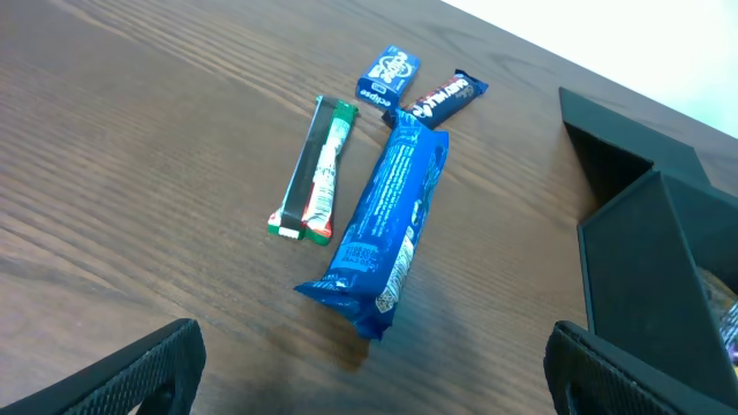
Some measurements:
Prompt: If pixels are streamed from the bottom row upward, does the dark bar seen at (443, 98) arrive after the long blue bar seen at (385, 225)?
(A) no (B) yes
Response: B

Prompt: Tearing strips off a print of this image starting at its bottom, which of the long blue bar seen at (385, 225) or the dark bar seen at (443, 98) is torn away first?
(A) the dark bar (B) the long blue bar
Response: B

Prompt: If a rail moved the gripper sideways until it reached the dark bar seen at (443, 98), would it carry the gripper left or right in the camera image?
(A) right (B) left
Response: A

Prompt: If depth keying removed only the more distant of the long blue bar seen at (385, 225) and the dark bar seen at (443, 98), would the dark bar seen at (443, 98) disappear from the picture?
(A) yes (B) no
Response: A

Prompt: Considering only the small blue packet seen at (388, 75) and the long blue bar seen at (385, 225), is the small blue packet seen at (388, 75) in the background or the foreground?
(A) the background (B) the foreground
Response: A

